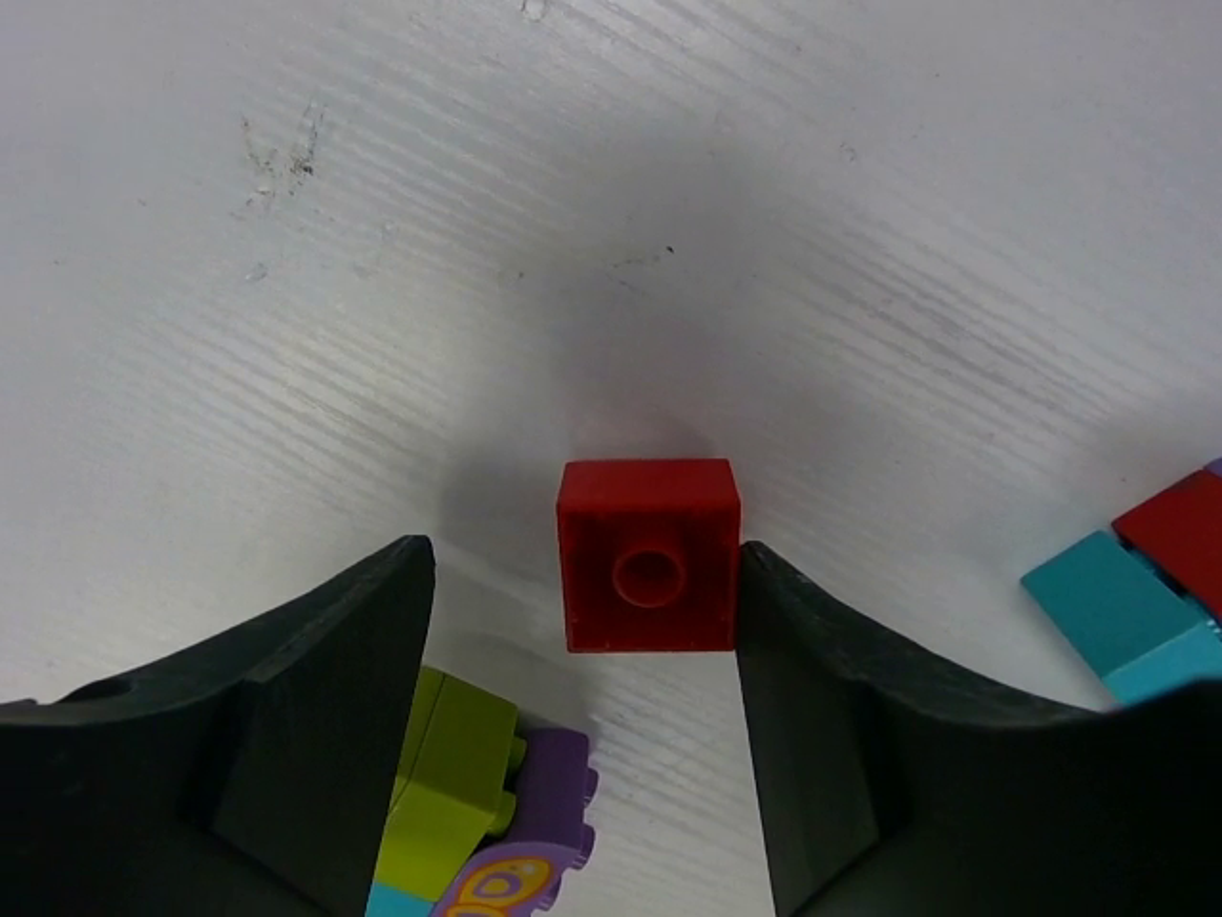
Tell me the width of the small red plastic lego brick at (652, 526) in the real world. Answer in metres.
0.030 m
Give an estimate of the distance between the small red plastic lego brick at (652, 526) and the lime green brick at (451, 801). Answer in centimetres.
6.9 cm
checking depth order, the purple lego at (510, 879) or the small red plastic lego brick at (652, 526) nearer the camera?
the small red plastic lego brick
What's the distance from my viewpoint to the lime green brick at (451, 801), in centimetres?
14.6 cm
